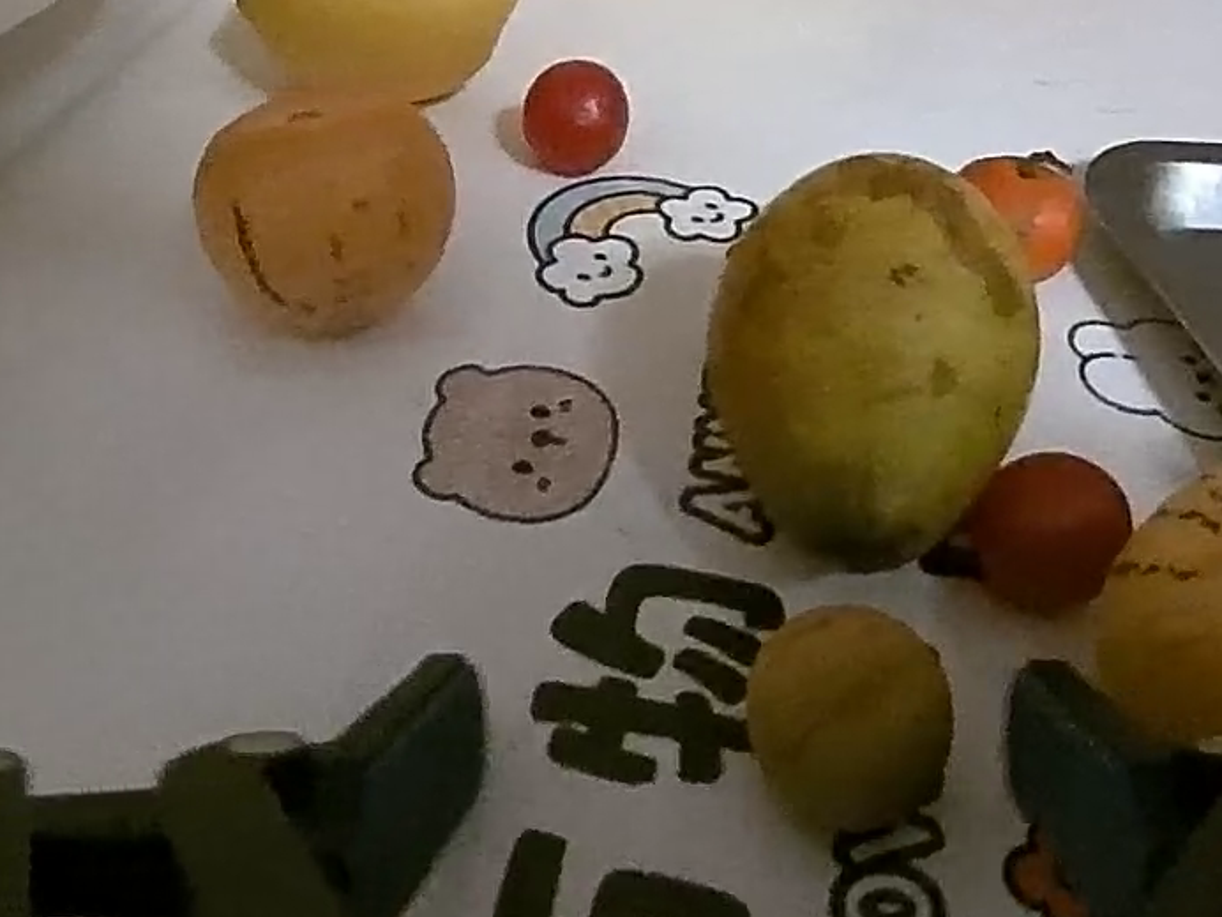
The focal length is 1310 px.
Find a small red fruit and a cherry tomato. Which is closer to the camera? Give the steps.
Small red fruit: at (1053, 530), depth ~ 19.6 cm
Cherry tomato: at (576, 115), depth ~ 27.8 cm
Compare the depths: 19.6 < 27.8
Closer to the camera: small red fruit
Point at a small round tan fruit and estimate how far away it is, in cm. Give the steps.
Location: (850, 716)
Edges: (820, 607), (881, 829)
Apparent span = sqrt((881 - 820)**2 + (829 - 607)**2) = 230 px
Real span ~ 3.0 cm
Depth = focal length * real span / apparent span = 1310 * 3.0 / 230 = 17.1 cm
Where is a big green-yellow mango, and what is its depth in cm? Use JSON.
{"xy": [871, 357], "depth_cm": 18.1}
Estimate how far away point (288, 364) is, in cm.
22.0
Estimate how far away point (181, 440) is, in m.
0.201
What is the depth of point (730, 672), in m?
0.185
